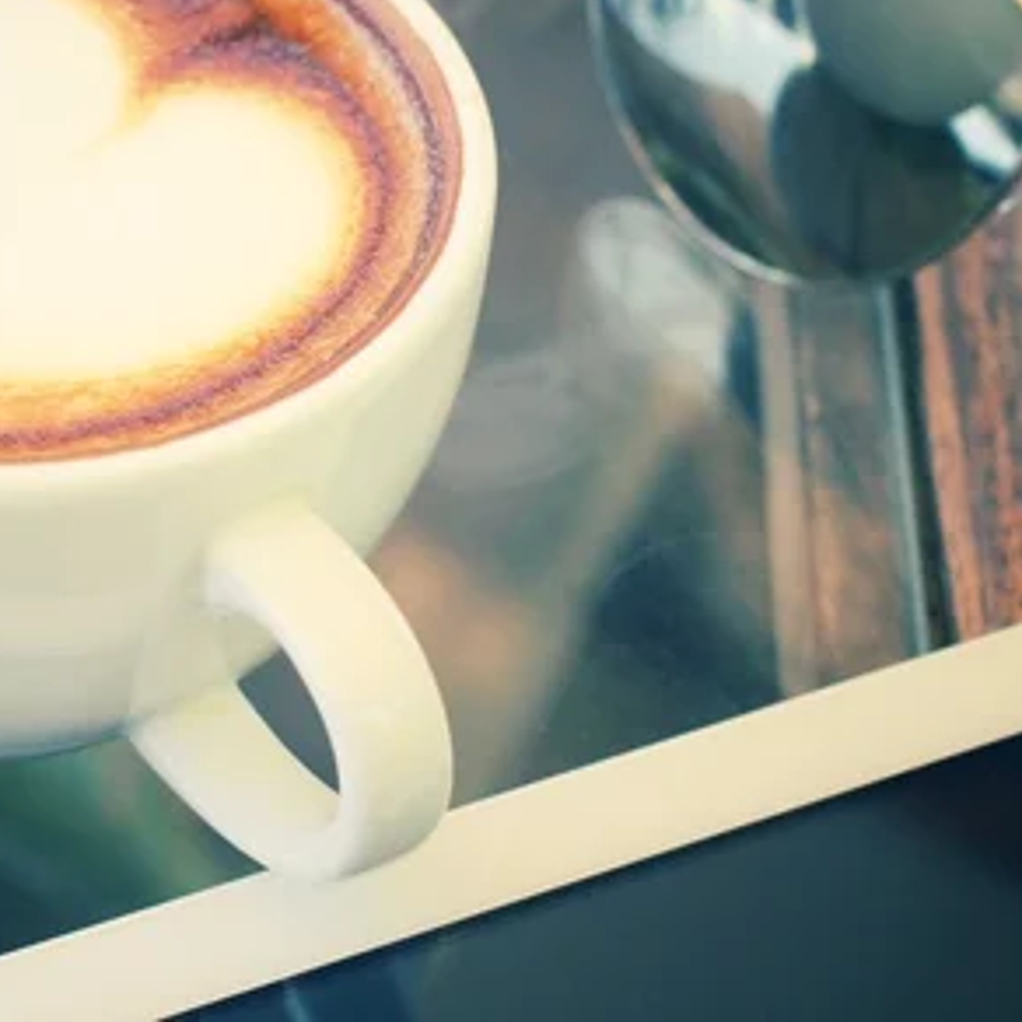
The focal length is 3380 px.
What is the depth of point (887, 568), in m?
0.36
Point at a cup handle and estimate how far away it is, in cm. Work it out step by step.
Location: (344, 698)
Opposite edges: (285, 509), (334, 876)
Apparent size = sqrt((334 - 285)^2 + (876 - 509)^2) = 370 px
Real size ≈ 3.1 cm
Depth = focal length * real size / apparent size = 3380 * 3.1 / 370 = 28.3 cm
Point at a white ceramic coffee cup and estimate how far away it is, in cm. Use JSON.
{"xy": [26, 544], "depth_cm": 27.7}
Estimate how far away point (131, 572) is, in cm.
28.2
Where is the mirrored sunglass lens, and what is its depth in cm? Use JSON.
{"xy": [806, 50], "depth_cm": 40.0}
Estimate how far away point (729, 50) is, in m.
0.40
